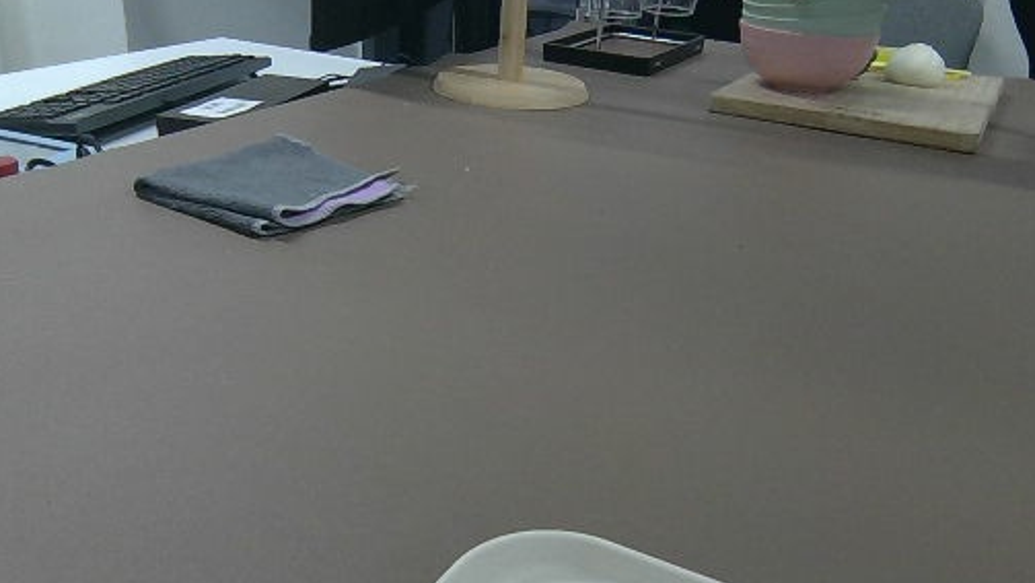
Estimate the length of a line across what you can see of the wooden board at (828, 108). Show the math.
Physical span ≈ 25.7 cm
Edges: (710, 105), (990, 114)
Span in the image = √((990 − 710)² + (114 − 105)²) = 280 px
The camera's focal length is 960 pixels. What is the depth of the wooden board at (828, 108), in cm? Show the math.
Distance = focal length × physical span ÷ span in the image = 960 × 25.7 ÷ 280 = 88.1 cm
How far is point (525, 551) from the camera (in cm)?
29.0
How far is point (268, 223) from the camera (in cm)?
54.5
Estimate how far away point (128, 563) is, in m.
0.29
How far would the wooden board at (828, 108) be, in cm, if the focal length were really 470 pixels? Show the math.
Distance = focal length × physical span ÷ span in the image = 470 × 25.7 ÷ 280 = 43.1 cm
